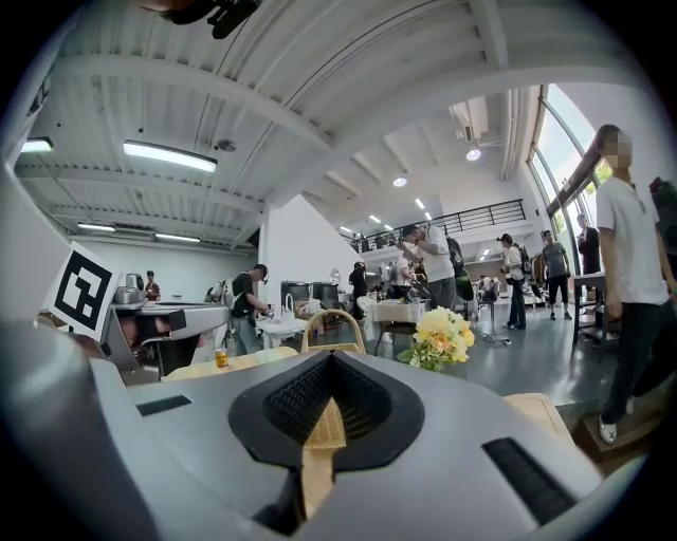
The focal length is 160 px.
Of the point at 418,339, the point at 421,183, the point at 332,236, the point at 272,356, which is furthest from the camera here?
the point at 421,183

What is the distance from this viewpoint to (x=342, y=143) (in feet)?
4.639

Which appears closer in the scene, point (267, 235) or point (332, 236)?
point (267, 235)

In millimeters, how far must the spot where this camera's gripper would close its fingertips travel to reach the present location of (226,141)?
1845

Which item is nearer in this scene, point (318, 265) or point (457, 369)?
point (457, 369)

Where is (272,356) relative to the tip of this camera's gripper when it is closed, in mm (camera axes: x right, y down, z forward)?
(-317, 384, 628)

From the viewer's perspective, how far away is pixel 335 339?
2538 millimetres

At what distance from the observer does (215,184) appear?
2005 millimetres

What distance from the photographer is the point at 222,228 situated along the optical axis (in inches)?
138.84

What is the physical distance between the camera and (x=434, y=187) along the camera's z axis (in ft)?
15.345

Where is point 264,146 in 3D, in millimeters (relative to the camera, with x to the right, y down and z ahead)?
(-842, -1501, 1529)

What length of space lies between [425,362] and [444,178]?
6387mm

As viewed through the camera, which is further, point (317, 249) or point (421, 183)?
point (421, 183)

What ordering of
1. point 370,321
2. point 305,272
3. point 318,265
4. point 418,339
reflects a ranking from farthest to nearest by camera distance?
point 318,265, point 305,272, point 370,321, point 418,339

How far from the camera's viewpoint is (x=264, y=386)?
0.200 feet

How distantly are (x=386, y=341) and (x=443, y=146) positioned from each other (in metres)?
5.636

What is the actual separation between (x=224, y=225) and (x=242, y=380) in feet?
14.859

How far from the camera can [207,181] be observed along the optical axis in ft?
6.321

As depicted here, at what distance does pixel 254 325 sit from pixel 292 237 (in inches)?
70.74

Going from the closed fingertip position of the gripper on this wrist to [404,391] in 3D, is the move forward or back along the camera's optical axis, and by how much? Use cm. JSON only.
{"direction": "back", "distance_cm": 4.9}

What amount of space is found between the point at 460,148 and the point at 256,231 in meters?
6.420

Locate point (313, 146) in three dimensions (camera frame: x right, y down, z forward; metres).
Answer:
(-0.260, -1.489, 1.602)

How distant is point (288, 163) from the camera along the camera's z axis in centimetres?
185.0

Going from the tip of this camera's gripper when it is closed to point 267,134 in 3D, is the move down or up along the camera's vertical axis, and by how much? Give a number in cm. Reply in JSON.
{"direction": "up", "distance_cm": 156.4}

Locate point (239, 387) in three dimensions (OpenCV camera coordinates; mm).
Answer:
(-44, 53, 57)

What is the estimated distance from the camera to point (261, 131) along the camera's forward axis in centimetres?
132.0

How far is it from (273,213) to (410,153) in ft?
15.664
